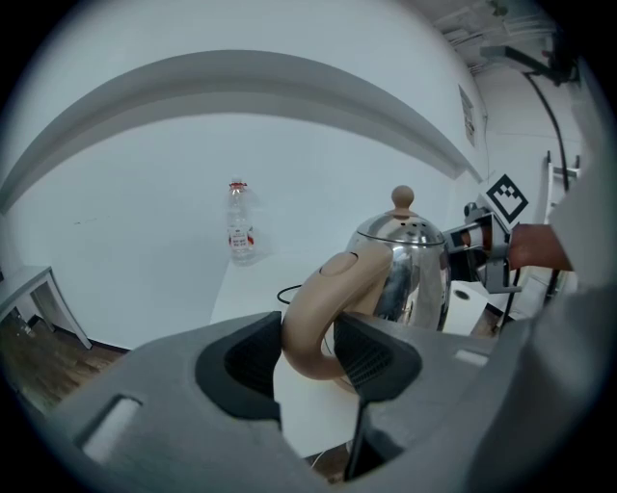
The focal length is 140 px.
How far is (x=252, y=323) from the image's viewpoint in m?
0.072

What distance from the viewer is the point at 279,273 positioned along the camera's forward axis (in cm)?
47.7

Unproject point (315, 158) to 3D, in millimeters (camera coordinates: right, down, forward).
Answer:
(26, -349, 533)

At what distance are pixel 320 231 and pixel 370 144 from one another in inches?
19.18

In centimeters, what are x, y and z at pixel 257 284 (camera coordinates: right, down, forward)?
(-15.5, 12.0, 41.6)

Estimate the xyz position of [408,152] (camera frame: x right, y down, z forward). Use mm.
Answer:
(575, -539, 665)

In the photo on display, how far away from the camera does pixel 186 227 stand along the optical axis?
0.453 m

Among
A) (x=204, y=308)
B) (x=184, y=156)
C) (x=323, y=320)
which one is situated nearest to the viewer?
(x=323, y=320)

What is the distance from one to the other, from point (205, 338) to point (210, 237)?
0.560 m

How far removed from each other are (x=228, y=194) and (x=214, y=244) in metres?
0.202

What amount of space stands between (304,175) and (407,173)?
2.085 ft

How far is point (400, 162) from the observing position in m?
0.669

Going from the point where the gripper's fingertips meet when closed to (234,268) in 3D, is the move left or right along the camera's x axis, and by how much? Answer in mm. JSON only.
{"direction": "left", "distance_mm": 276}

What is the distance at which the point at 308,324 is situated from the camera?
0.267 feet

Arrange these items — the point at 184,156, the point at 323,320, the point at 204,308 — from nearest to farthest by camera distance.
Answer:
the point at 323,320, the point at 184,156, the point at 204,308

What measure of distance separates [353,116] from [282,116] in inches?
12.58

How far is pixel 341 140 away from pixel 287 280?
60.6cm

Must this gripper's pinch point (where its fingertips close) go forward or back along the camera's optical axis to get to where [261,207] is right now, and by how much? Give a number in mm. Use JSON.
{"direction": "forward", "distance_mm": 422}

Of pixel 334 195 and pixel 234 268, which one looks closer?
pixel 234 268

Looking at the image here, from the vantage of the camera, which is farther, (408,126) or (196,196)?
(408,126)

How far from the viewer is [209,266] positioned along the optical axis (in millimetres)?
528

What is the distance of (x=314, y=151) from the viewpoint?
0.522 meters

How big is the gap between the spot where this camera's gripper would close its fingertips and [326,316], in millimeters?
29

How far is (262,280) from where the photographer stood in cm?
43.6

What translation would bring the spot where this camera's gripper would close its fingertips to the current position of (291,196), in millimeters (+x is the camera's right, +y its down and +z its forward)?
(-78, -244, 446)

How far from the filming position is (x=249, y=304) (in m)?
0.337

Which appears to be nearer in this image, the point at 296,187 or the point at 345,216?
the point at 296,187
